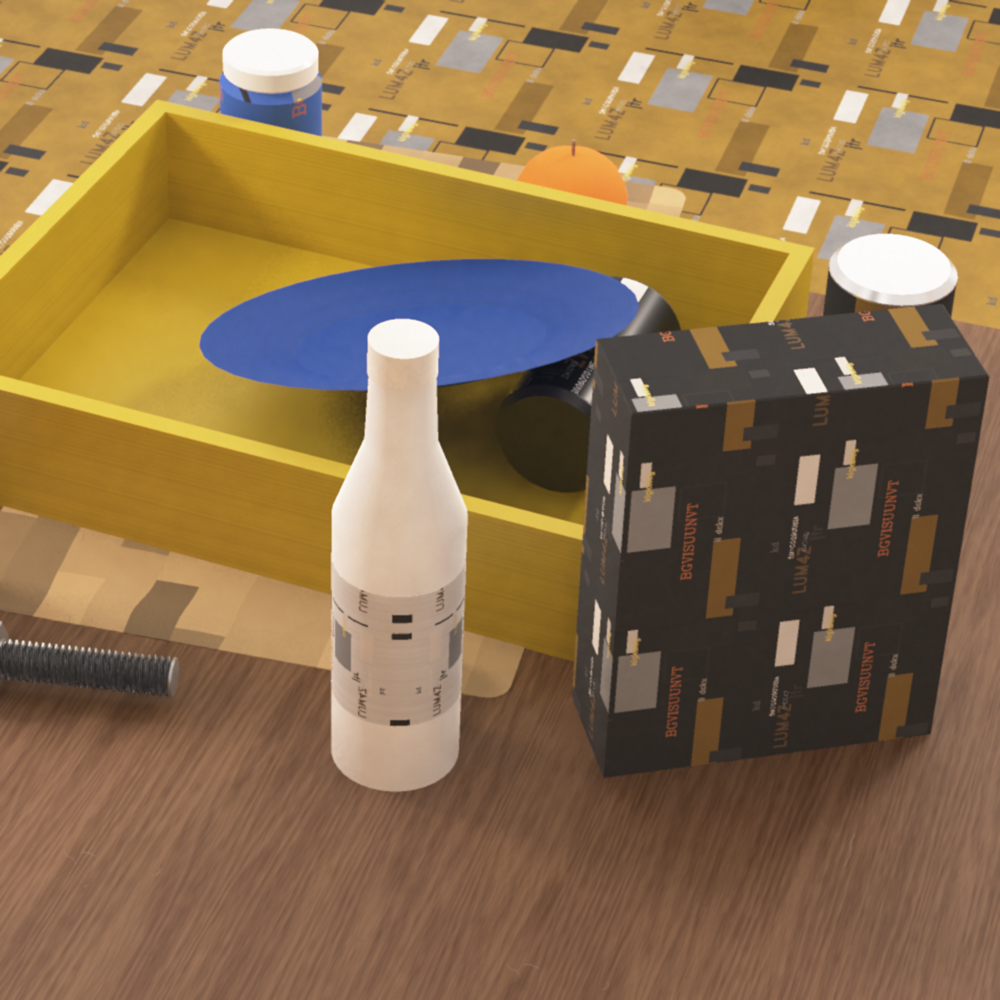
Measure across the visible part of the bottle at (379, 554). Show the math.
True span ≈ 5.9 cm
Edges: (332, 554), (465, 555)
Span in pixels = √((465 − 332)² + (555 − 554)²) = 133 px
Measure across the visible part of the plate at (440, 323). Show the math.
True span ≈ 23.1 cm
Edges: (201, 335), (635, 314)
Span in pixels = √((635 − 201)² + (335 − 314)²) = 435 px
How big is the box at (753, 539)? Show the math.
True span ≈ 17.1 cm
Edges: (583, 528), (959, 553)
Span in pixels = √((959 − 583)² + (553 − 528)²) = 377 px
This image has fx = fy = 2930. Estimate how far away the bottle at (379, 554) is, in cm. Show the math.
Depth = focal length × true span ÷ span in pixels = 2930 × 5.9 ÷ 133 = 130.0 cm
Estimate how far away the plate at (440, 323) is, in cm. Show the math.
Depth = focal length × true span ÷ span in pixels = 2930 × 23.1 ÷ 435 = 155.6 cm
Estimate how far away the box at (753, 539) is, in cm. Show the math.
Depth = focal length × true span ÷ span in pixels = 2930 × 17.1 ÷ 377 = 132.9 cm
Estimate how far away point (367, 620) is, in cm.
129.8
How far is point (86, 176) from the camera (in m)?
1.643
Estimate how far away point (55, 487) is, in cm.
149.7
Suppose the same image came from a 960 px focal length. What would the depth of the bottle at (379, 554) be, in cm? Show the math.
Depth = focal length × true span ÷ span in pixels = 960 × 5.9 ÷ 133 = 42.6 cm
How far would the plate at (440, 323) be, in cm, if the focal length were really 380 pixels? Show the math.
Depth = focal length × true span ÷ span in pixels = 380 × 23.1 ÷ 435 = 20.2 cm
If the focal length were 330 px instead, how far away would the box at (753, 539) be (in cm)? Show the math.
Depth = focal length × true span ÷ span in pixels = 330 × 17.1 ÷ 377 = 15.0 cm
